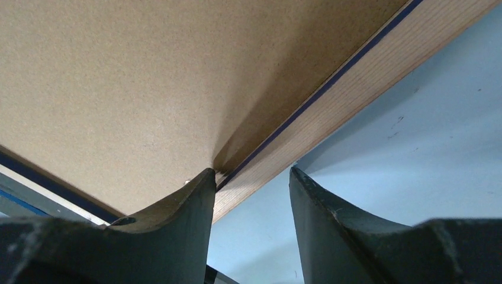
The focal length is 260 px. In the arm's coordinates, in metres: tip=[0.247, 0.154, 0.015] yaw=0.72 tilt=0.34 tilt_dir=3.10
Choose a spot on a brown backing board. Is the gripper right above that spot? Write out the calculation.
Brown backing board: pixel (118, 77)
Spot straight below the gripper: (252, 172)
Offset right in the image ≈ -0.068 m
Offset up in the image ≈ 0.053 m
Image right, in the arm's axes = (cos(yaw), sin(yaw)) = (cos(0.72), sin(0.72)) = (0.752, 0.659)
Image up, in the arm's axes = (-sin(yaw), cos(yaw)) = (-0.659, 0.752)
Move = offset right × image right + offset up × image up = -0.068 × (0.752, 0.659) + 0.053 × (-0.659, 0.752) = (-0.086, -0.005) m
Target = tip + move = (0.247, 0.154) + (-0.086, -0.005) = (0.161, 0.149) m
Distance to move = √((-0.086)² + (-0.005)²) = 0.086 m
Lined up (within 0.02 m)? 0.086 ≥ 0.02, so no
